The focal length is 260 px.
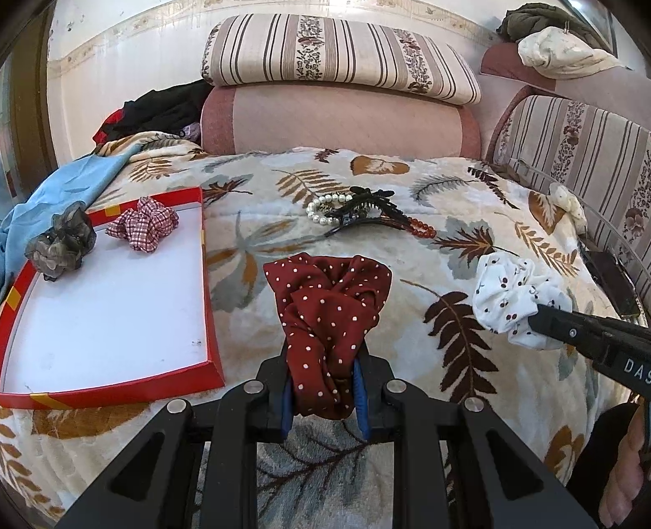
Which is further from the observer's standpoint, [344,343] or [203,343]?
[203,343]

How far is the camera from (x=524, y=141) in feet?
1.624

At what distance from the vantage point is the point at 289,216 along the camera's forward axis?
0.991ft

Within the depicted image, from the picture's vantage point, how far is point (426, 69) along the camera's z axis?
1.570ft

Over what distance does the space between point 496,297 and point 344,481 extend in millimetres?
143

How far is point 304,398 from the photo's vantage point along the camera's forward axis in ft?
0.255

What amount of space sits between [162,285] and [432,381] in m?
0.223

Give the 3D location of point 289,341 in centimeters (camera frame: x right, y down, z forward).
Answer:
(-1.4, 3.0, 9.5)

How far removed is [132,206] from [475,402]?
0.379m

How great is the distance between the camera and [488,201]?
396mm

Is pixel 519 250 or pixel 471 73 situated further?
pixel 471 73

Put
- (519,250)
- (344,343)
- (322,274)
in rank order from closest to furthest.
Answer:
(344,343), (322,274), (519,250)

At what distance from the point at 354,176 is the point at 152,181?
14.82 inches

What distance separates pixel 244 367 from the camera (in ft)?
0.486

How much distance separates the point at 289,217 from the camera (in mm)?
302

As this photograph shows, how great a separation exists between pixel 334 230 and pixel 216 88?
23.03 inches

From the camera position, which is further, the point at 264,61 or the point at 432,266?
the point at 264,61

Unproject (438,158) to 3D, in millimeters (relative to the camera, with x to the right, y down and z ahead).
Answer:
(311, -295, 615)

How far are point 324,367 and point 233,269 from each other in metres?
0.164

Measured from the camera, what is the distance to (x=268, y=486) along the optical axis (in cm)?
9.2

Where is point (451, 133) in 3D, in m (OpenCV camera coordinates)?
(0.354, -0.373, 0.593)

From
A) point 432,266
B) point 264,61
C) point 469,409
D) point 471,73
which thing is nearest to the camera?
point 469,409

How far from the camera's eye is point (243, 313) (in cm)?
18.5
